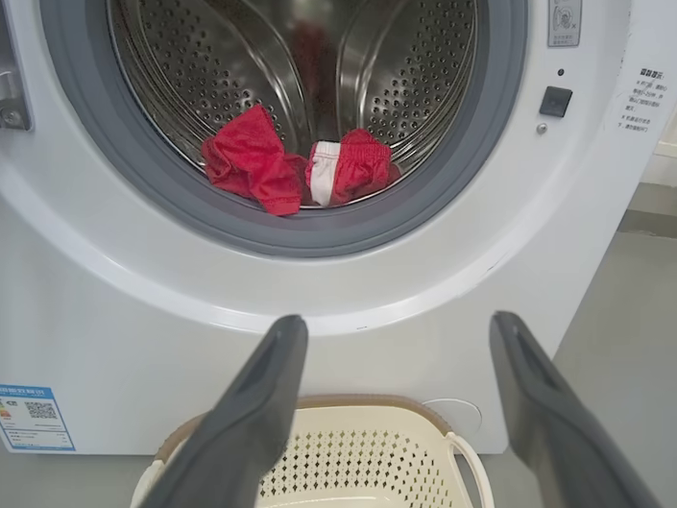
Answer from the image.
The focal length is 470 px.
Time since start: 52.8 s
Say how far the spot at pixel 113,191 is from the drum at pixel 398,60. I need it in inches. 17.1in
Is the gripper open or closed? It is open
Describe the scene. A white front-loading washing machine stands on a grey floor, with red fabric items, one with a white band, at the front of its metal drum. A cream-coloured perforated basket sits in front of it. Two dark gripper fingers reach into view from the bottom.
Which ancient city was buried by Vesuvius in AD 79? Pompeii
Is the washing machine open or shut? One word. Open
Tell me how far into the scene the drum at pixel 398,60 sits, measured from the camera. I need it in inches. 26.0in
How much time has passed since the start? 52.8 seconds have passed since the start.
